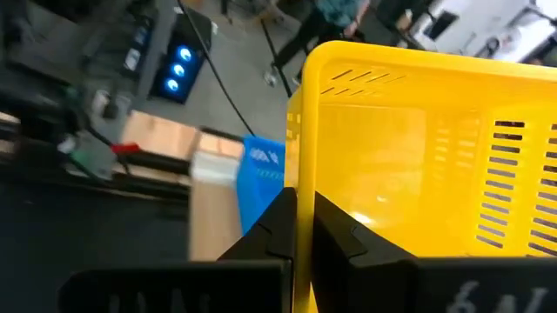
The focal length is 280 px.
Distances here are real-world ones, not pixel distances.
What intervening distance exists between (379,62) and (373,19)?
13.344 feet

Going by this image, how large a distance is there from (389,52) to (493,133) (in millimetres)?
156

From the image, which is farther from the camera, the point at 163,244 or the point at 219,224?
the point at 163,244

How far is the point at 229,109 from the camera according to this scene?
87.85 inches

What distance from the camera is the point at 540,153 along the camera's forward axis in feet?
0.56

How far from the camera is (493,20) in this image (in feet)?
10.45

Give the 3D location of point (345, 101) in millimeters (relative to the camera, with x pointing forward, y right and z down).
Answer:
(173, 42, -33)

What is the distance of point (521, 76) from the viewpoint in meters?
0.10

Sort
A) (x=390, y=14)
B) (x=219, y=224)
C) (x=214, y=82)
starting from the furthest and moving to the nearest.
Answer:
(x=390, y=14)
(x=214, y=82)
(x=219, y=224)

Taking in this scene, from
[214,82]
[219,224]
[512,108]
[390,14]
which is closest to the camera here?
[512,108]

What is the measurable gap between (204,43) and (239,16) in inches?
79.82

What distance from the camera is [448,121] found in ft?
0.64

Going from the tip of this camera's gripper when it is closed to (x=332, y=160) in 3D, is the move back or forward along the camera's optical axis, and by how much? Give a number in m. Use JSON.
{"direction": "forward", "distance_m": 0.072}

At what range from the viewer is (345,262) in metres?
0.06

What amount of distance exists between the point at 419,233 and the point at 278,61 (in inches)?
113.71

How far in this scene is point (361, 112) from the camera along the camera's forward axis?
18.4 cm

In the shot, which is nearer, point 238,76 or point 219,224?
point 219,224

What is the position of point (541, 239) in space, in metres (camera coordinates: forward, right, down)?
(0.169, 0.160, 0.050)

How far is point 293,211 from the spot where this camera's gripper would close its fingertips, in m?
0.03

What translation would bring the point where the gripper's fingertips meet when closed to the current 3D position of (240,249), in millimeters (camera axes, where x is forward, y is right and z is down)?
(-47, -18, 2)

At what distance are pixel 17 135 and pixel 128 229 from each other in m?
0.18

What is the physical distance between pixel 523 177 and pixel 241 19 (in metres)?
3.75

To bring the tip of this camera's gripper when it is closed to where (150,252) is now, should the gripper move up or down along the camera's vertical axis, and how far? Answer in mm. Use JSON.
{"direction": "down", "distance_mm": 109}

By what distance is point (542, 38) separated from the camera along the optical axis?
3059 mm

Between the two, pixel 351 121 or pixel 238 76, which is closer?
pixel 351 121

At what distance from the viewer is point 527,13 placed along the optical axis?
305.0cm

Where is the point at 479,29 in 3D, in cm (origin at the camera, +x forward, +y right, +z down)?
(324.6, 235.4, -146.9)
